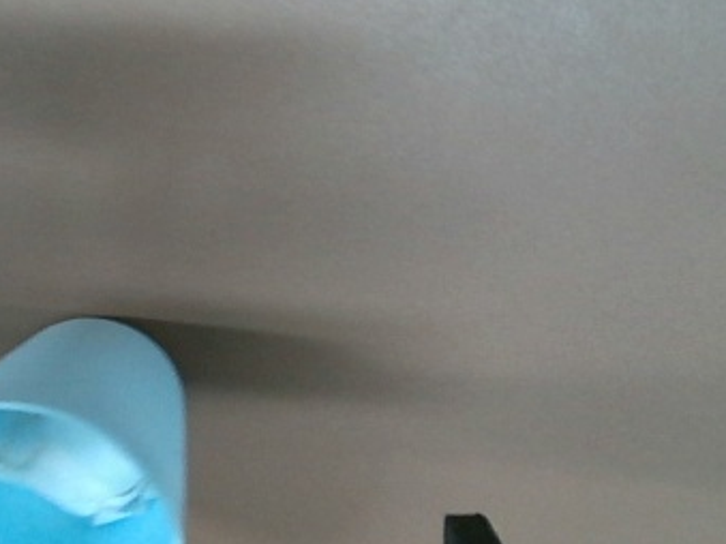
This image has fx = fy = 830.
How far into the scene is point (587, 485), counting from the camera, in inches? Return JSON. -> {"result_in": 11.2}
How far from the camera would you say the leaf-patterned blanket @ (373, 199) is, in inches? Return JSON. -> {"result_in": null}
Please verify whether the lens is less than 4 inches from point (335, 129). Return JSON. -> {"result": false}
